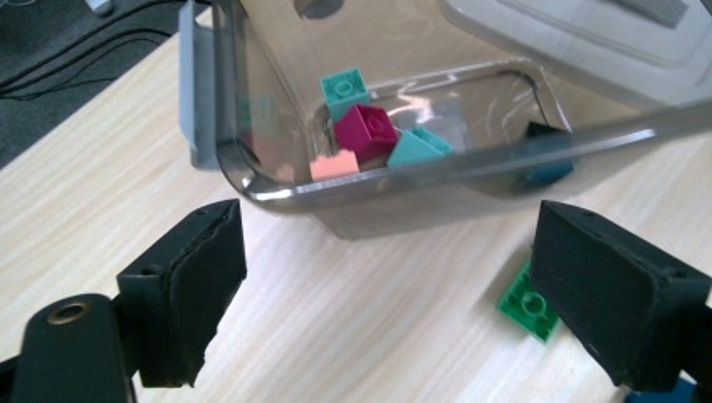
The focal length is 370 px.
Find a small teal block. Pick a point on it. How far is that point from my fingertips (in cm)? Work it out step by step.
Where the fingertips would meet: pixel (388, 222), depth: about 11.2 cm
Small teal block: pixel (345, 89), depth: about 28.0 cm
Ahead = object depth - fingertip depth = 28.0 - 11.2 = 16.8 cm
Right of the fingertips: about -1.7 cm
Down from the fingertips: about -9.2 cm
Straight-line distance = sqrt(ahead^2 + right^2 + down^2) = sqrt(16.8^2 + (-1.7)^2 + (-9.2)^2) = 19.2 cm
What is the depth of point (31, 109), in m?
1.20
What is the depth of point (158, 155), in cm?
30.7
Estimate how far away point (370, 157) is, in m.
0.27
